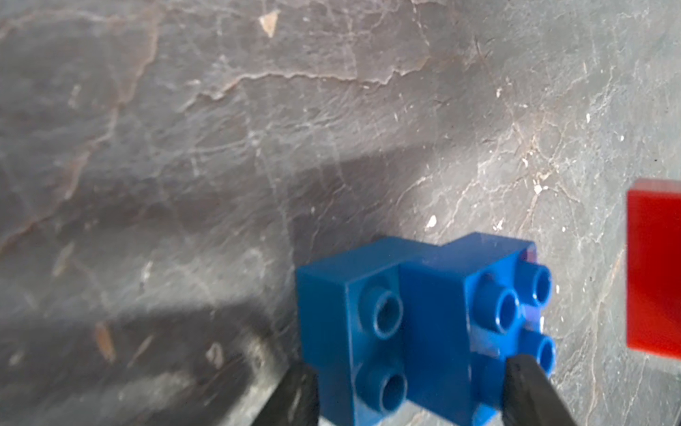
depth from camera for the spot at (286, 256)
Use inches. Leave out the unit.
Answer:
4.5
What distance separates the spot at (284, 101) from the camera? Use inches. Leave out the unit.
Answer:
4.2
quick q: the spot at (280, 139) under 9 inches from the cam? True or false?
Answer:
true
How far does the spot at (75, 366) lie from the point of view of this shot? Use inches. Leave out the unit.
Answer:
3.5
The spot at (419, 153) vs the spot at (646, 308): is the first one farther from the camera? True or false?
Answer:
true
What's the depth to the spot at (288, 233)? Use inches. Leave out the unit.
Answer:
4.4
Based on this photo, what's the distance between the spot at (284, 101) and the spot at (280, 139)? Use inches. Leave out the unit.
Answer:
0.3
